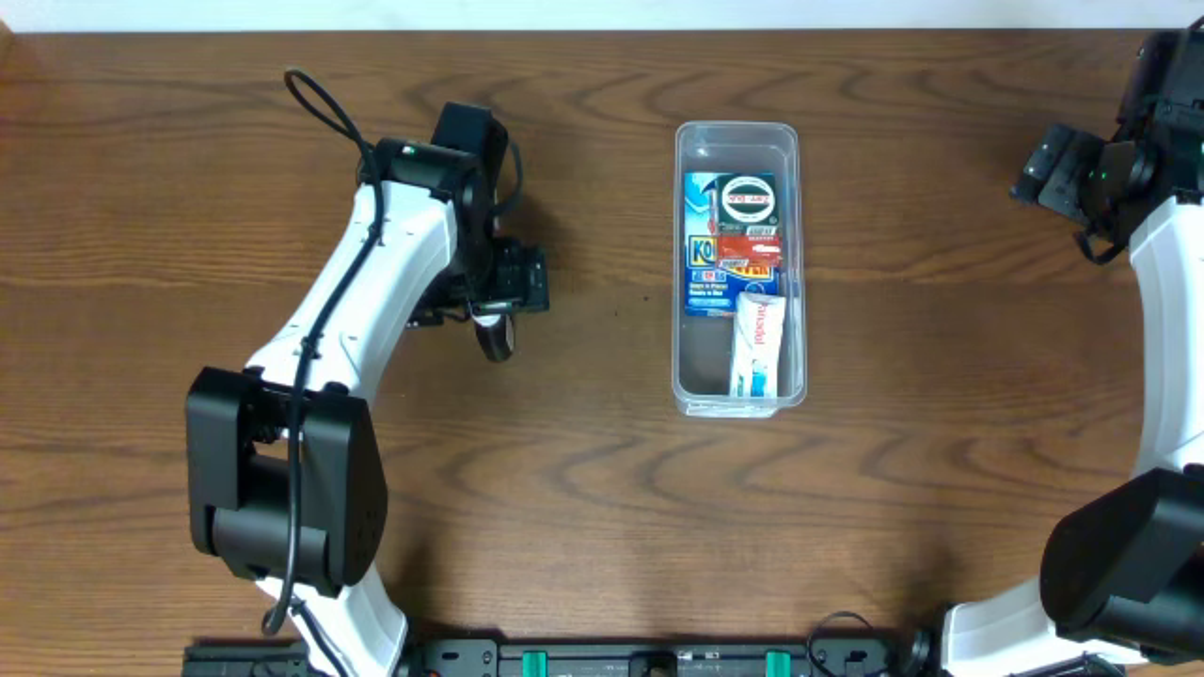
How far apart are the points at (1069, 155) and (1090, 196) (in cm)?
6.1
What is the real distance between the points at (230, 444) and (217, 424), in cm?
1.3
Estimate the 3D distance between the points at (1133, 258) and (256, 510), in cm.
54.4
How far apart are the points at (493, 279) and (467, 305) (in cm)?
3.3
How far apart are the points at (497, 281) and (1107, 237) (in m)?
0.51
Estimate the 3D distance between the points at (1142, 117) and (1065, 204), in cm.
11.9
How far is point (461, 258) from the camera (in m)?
0.69
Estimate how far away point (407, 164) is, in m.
0.59
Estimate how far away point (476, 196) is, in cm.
62.0
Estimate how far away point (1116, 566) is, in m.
0.44
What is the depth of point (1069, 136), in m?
0.71
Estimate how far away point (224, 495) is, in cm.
47.1
